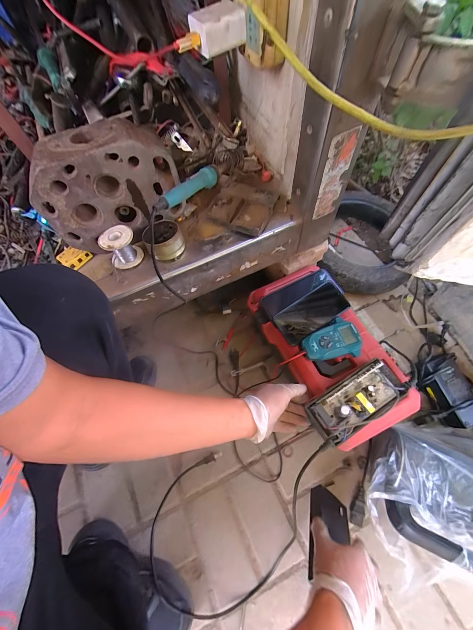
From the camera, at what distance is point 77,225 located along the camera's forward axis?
38.5 cm

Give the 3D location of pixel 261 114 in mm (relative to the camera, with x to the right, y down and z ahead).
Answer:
(44, -349, 424)

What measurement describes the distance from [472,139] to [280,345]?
15.01 inches

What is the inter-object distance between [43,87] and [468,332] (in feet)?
3.46

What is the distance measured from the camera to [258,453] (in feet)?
1.85

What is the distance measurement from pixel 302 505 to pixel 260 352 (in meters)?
0.34

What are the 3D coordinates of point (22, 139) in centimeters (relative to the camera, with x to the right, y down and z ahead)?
(-32.3, -26.6, 36.9)

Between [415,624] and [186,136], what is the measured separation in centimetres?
99.7

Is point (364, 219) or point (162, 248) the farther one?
point (364, 219)

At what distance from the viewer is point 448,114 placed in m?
0.26

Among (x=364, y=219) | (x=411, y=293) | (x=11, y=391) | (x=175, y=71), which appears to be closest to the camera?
(x=11, y=391)

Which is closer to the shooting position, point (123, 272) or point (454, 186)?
point (454, 186)

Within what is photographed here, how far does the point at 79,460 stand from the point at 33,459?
1.63 inches

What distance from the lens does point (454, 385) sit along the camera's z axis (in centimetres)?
54.9

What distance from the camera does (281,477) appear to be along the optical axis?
0.55 meters

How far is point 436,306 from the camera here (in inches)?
26.97

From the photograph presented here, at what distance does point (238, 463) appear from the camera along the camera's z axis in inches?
21.87

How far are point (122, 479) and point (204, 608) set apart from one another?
28.7cm

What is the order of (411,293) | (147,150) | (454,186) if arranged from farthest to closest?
(411,293)
(147,150)
(454,186)

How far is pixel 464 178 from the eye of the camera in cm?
26.3

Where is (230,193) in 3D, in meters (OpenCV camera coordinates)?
(-0.012, -0.234, 0.470)

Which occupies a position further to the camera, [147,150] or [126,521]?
[126,521]

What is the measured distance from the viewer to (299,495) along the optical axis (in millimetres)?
531
